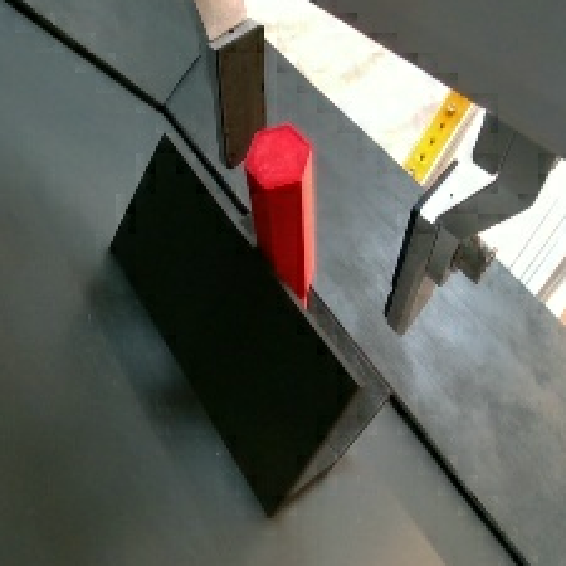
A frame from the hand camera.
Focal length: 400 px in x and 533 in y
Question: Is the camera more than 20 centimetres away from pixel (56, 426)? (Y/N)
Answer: N.

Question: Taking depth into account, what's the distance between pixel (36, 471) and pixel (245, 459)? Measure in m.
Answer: Roughly 0.070 metres.

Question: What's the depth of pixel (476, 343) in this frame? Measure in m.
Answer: Maybe 0.378 metres.

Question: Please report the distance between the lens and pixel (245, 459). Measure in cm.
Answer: The camera is 14.3 centimetres from pixel (245, 459).

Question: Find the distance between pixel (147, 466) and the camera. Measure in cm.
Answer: 11.5 centimetres, roughly.

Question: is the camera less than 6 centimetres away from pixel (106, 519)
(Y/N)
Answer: N.

